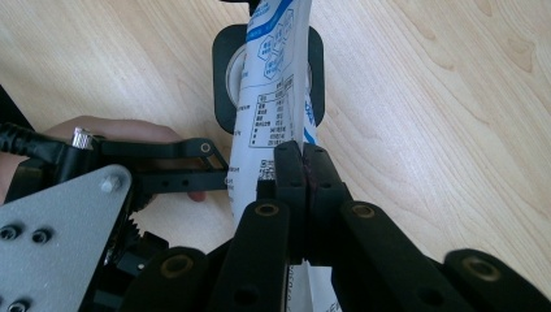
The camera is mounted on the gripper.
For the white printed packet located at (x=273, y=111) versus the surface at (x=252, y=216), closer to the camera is the surface at (x=252, y=216).
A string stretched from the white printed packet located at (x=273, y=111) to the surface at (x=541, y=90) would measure 29.9 centimetres.
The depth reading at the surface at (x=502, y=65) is 27.1 centimetres.
